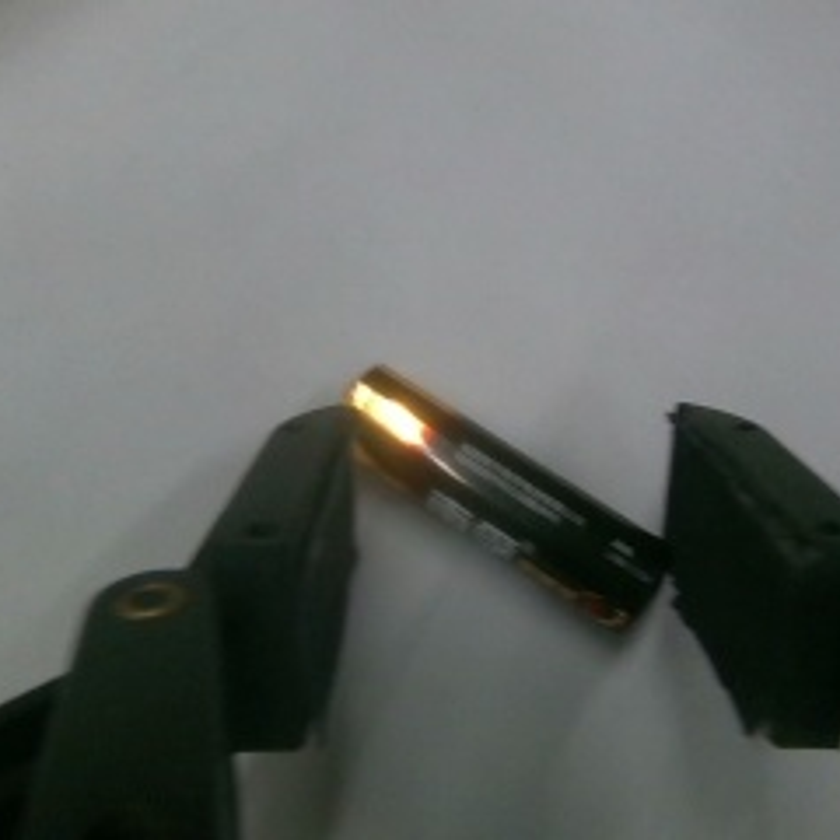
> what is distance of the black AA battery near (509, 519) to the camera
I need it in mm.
The camera is 104 millimetres from the black AA battery near (509, 519).
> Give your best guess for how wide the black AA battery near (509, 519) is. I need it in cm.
Somewhere near 1.3 centimetres.
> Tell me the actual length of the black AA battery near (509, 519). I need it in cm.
Estimated 4.7 centimetres.
